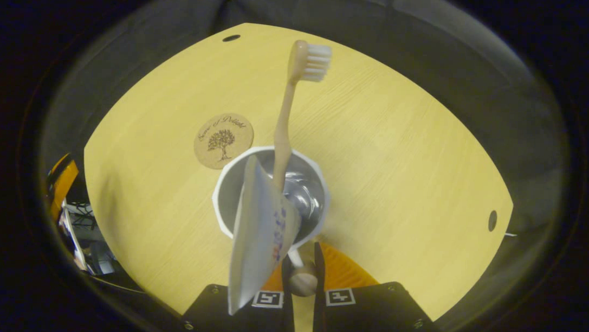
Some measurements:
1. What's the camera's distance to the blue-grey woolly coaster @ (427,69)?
Not in this picture
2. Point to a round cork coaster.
(224,140)
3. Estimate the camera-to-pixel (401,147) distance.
24.8 cm
